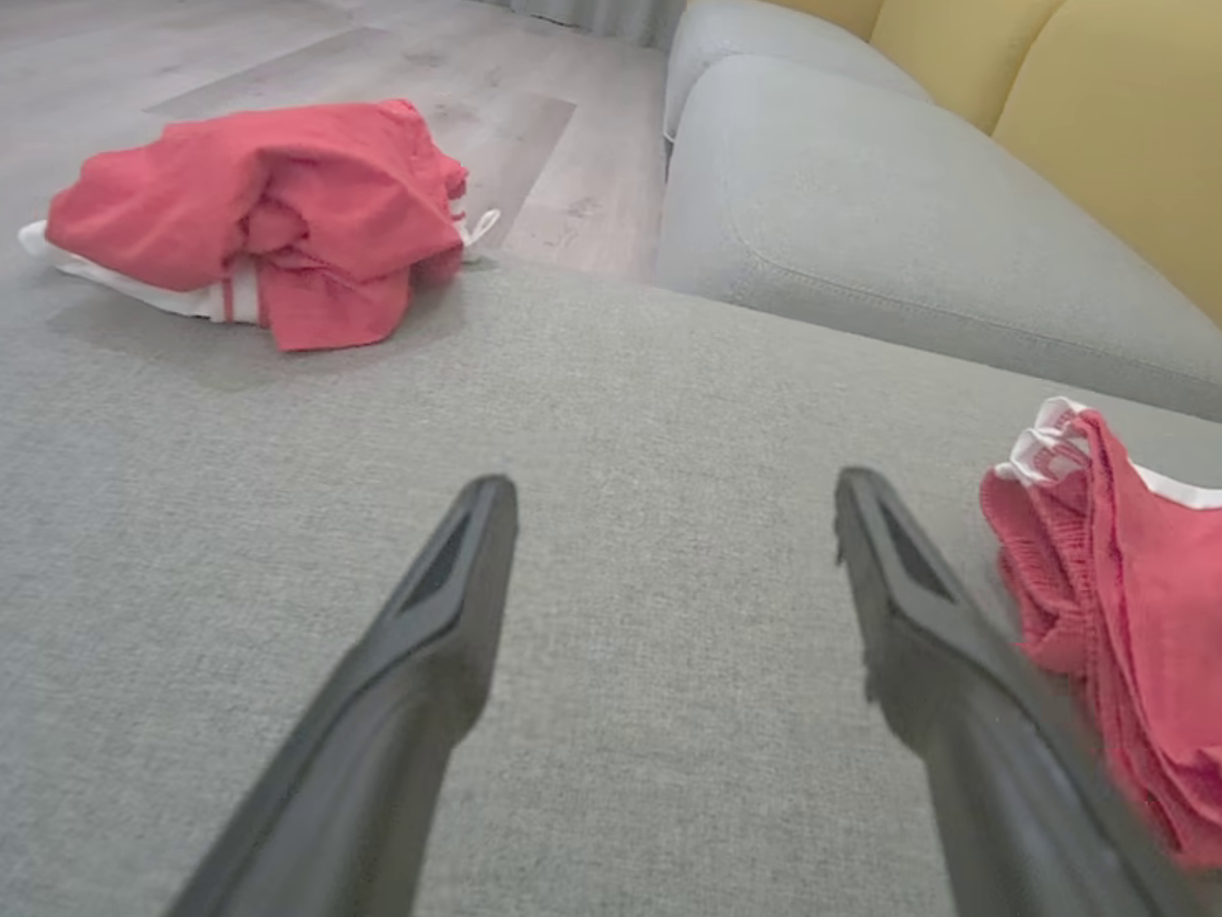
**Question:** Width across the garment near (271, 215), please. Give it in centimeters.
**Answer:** 7.9 centimeters

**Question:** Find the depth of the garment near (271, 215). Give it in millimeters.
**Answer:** 307 millimeters

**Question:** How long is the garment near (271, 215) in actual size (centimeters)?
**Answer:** 18.5 centimeters

